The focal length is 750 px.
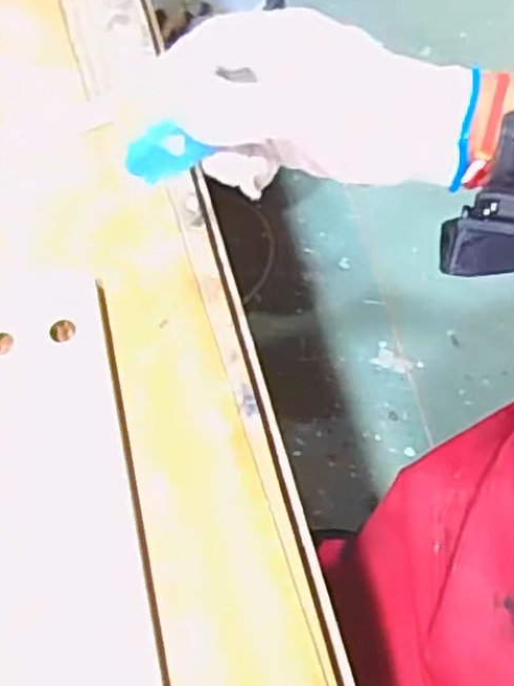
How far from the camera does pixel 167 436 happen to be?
38.3 centimetres

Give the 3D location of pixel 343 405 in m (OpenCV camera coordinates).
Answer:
(0.140, 0.102, 1.209)

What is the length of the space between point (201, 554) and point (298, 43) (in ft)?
0.800

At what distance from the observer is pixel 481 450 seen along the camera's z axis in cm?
48.0

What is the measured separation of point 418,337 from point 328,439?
0.748ft

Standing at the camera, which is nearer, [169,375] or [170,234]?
[169,375]

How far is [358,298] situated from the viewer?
1.267 metres

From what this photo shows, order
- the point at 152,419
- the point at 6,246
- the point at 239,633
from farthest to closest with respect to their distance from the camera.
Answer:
the point at 6,246
the point at 152,419
the point at 239,633

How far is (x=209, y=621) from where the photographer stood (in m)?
0.348

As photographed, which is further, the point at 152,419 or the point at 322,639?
the point at 152,419

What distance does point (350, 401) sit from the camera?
1.213 metres

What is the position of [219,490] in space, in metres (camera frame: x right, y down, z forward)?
(-0.018, 0.075, 0.378)

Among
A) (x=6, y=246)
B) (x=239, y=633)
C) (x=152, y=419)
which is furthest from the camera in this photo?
(x=6, y=246)

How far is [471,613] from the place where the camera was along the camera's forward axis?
41.4cm

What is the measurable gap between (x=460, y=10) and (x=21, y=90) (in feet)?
4.549

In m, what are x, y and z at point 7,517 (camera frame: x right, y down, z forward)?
(-0.121, 0.085, 0.371)

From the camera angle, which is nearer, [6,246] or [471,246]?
[471,246]

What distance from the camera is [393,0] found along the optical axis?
1578 mm

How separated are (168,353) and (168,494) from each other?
0.241ft

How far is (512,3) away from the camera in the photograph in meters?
1.625

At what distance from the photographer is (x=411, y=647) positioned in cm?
48.9

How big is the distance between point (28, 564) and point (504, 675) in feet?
0.832

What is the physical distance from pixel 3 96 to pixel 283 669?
1.208 feet
